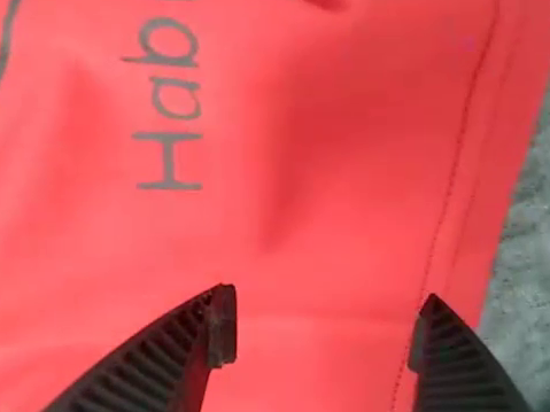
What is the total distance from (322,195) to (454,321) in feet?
0.157

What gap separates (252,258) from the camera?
0.487ft

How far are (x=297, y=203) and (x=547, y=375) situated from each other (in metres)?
0.100

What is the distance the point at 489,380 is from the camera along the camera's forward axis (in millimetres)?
93

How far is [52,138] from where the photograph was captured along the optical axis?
13.0cm

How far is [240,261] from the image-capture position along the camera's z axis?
14.9 cm

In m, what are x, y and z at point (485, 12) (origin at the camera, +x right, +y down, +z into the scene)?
(0.047, -0.044, 0.119)

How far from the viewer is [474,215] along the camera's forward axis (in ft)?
0.465

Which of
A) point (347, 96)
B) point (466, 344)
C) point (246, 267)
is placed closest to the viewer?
point (466, 344)

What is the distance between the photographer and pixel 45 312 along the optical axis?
0.491 feet

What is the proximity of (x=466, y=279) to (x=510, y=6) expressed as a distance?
0.073 meters

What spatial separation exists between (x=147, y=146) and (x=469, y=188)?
0.086 meters

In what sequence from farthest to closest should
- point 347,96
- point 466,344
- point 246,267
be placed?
point 246,267, point 347,96, point 466,344

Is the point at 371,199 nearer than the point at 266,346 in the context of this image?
Yes

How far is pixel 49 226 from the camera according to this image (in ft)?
0.468

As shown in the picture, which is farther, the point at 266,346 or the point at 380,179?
the point at 266,346

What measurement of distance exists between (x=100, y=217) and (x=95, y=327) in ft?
0.113

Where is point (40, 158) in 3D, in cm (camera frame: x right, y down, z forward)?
(-6.0, -1.2, 13.2)

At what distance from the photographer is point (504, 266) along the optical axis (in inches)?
5.87

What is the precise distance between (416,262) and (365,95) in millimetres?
50

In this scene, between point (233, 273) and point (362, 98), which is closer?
point (362, 98)

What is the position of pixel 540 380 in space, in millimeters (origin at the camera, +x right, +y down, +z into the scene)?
(85, 56, 166)

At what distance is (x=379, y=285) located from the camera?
0.151m
